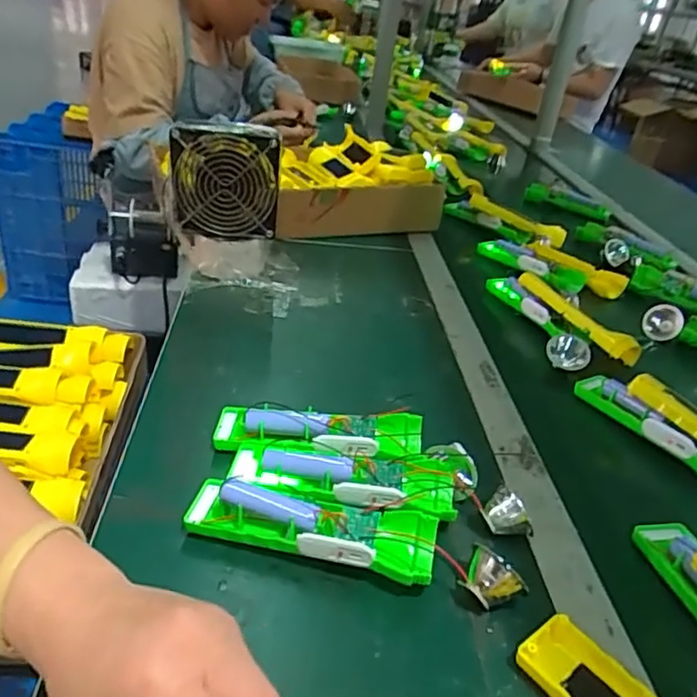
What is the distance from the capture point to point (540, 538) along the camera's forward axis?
1.408 feet

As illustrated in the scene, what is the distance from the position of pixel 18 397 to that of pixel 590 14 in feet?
7.917

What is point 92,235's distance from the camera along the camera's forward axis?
1.851m

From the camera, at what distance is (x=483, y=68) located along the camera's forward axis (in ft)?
8.096

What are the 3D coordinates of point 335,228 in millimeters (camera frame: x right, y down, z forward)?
(-19, -172, 869)

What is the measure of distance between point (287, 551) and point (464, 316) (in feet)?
1.376

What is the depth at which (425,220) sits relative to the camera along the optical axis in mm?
921

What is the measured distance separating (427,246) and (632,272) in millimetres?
295

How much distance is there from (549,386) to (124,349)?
0.514m

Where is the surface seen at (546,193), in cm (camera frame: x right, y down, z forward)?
(38.9, -30.5, 118.6)

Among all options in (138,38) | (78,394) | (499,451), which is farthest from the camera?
(138,38)

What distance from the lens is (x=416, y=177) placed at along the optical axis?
0.897 meters

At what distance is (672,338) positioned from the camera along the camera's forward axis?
74.6 cm

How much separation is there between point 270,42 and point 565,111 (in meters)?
1.188

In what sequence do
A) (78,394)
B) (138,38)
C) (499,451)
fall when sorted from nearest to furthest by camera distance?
(499,451), (78,394), (138,38)

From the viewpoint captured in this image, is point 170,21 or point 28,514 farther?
point 170,21

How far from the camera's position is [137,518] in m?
0.408

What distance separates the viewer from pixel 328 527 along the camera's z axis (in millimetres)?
389

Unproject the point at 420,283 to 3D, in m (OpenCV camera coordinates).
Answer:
(0.092, -0.083, 0.769)

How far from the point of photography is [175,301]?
1.053 meters

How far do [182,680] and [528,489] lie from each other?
1.071 ft

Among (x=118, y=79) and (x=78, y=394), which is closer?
(x=78, y=394)
